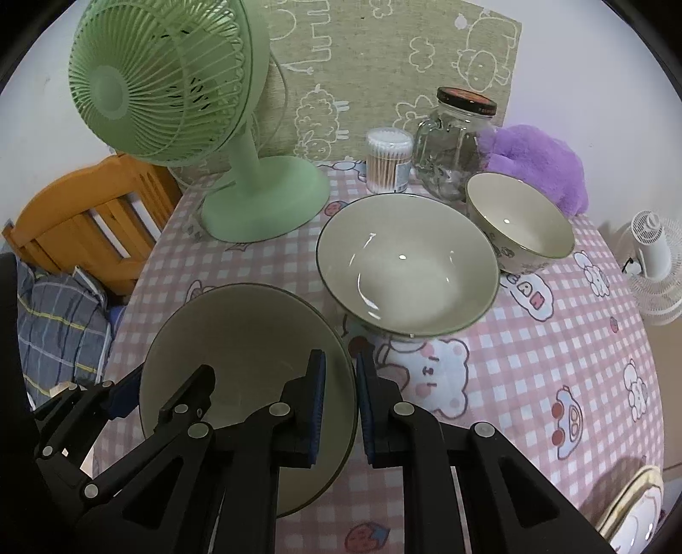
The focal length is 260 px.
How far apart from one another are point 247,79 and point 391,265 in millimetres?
183

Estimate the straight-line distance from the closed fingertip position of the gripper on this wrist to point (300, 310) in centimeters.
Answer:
3.6

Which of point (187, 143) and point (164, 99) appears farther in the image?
point (187, 143)

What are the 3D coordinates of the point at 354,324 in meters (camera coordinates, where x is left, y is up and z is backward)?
(-0.013, -0.027, -0.217)

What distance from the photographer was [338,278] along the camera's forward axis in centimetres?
17.5

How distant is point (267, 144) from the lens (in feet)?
1.14

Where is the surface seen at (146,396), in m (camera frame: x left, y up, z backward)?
(0.111, -0.060, -0.113)

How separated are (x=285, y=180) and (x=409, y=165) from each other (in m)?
0.15

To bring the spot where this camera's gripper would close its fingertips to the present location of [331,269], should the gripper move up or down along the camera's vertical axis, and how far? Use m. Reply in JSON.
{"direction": "up", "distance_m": 0.051}

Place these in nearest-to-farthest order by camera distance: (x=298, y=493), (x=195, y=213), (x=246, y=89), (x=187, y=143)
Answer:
1. (x=298, y=493)
2. (x=246, y=89)
3. (x=187, y=143)
4. (x=195, y=213)

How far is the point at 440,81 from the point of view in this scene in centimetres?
25.4

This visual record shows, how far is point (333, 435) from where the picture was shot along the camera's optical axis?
11.1 cm

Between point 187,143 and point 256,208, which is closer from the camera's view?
point 187,143

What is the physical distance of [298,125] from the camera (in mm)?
325

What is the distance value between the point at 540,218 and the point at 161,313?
0.42m

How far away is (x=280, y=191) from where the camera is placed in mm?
293

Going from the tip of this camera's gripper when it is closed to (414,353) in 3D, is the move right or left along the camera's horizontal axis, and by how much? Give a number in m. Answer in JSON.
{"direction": "right", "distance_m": 0.060}

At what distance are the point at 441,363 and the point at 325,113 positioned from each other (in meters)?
0.35

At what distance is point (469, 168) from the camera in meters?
0.26

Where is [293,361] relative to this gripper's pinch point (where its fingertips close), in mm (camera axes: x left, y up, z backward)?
(28, -4, -21)

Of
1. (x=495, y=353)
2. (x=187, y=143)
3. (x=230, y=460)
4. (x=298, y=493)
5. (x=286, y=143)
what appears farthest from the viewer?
(x=286, y=143)

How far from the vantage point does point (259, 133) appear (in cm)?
33.0

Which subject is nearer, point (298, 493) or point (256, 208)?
point (298, 493)

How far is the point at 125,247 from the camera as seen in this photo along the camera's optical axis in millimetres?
483

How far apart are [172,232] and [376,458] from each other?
35.4cm

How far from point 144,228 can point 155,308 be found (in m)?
0.37

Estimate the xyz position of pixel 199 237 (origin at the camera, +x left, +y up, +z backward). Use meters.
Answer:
(0.170, 0.068, -0.284)
